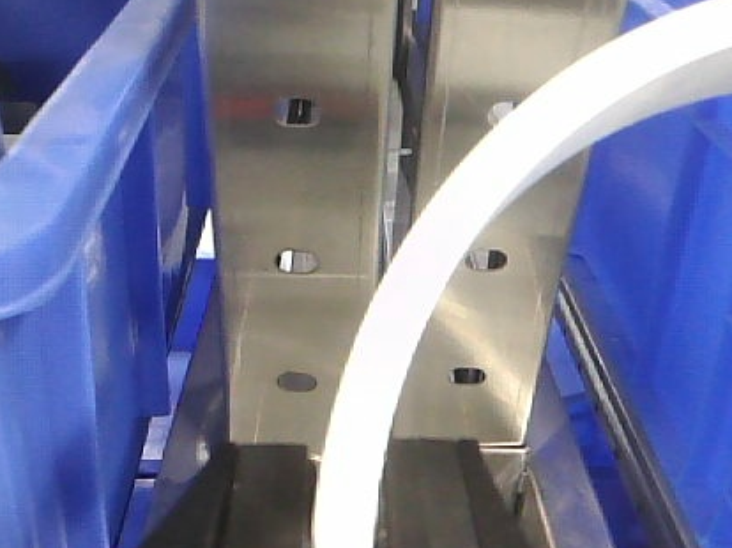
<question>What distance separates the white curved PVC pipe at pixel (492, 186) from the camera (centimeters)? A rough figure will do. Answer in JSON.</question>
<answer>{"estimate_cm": 11}</answer>
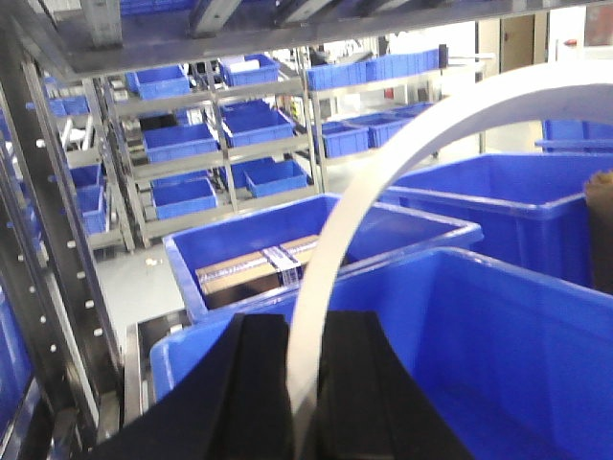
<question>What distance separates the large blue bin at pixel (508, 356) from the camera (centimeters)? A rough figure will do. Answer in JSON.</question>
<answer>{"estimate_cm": 46}</answer>
